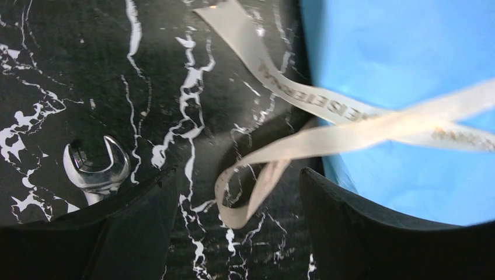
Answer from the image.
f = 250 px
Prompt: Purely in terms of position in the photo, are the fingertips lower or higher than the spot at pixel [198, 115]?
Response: The fingertips are lower in the photo.

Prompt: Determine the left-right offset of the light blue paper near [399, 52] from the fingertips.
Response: Something like 11.2 centimeters to the right.

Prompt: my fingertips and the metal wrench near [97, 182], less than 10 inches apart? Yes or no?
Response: yes

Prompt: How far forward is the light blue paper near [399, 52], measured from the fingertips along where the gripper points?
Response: Close to 7.9 centimeters.

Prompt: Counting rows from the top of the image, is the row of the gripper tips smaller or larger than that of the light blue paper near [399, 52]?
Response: The row number is larger for the gripper tips.

